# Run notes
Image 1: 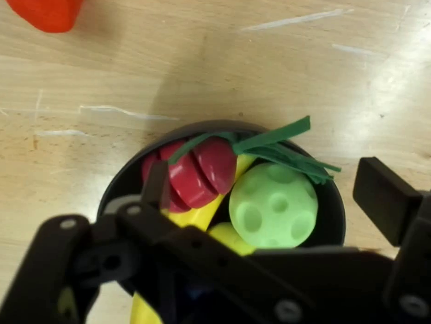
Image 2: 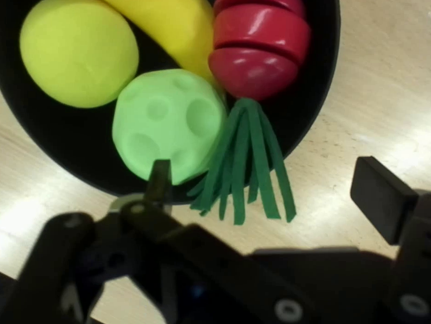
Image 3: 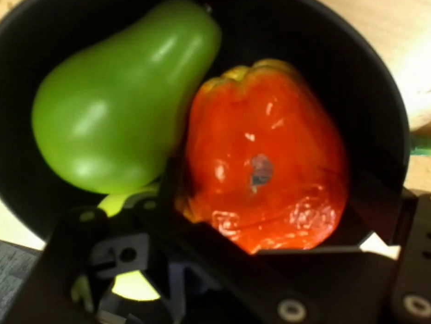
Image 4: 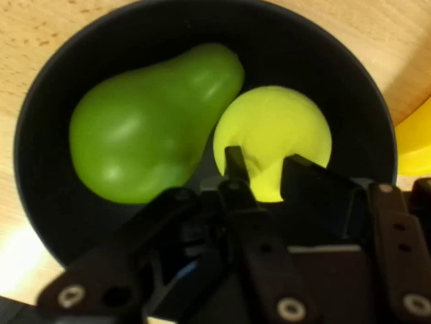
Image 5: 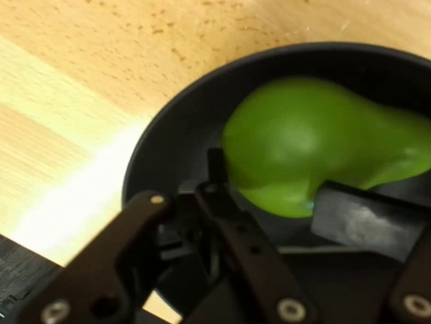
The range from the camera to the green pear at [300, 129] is 5.2 inches.
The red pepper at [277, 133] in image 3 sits 5.2 inches from the camera.
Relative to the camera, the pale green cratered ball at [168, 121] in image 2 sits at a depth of 6.5 inches.
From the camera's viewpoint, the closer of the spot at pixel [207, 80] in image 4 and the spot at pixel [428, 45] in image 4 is the spot at pixel [207, 80] in image 4.
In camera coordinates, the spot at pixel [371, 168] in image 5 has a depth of 5.5 inches.
